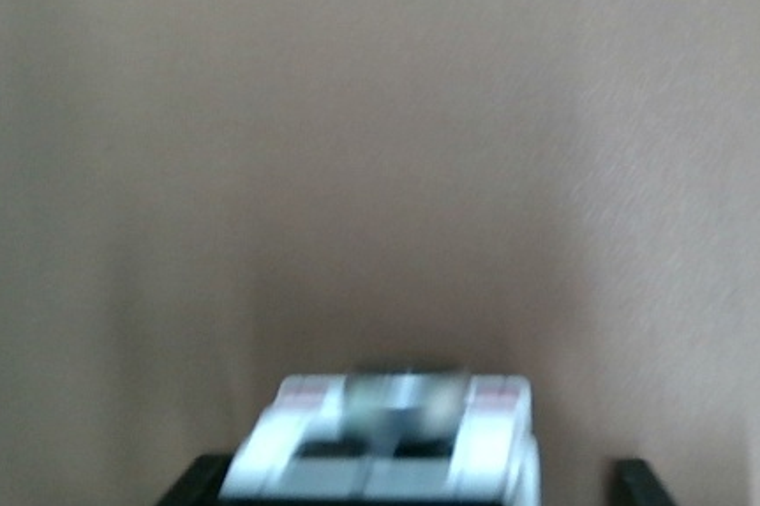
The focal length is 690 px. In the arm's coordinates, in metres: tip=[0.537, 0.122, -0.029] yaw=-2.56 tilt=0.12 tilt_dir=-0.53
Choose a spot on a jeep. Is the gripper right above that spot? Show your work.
Jeep: at (401, 461)
Going straight down, the gripper lands at: (426, 470)
Error right in the picture ~ 0.002 m
Error up in the picture ~ 0.019 m
Picture right, in the arm's axes = (cos(yaw), sin(yaw)) = (cos(-2.56), sin(-2.56)) = (-0.836, -0.549)
Picture up, in the arm's axes = (-sin(yaw), cos(yaw)) = (0.549, -0.836)
Move = error right * picture right + error up * picture up = 0.002 * (-0.836, -0.549) + 0.019 * (0.549, -0.836) = (0.009, -0.017) m
Target = tip + move = (0.537, 0.122) + (0.009, -0.017) = (0.546, 0.105) m
Distance to move = sqrt(0.009**2 + (-0.017)**2) = 0.019 m
Lined up (within 0.02 m)? 0.019 < 0.02, so yes
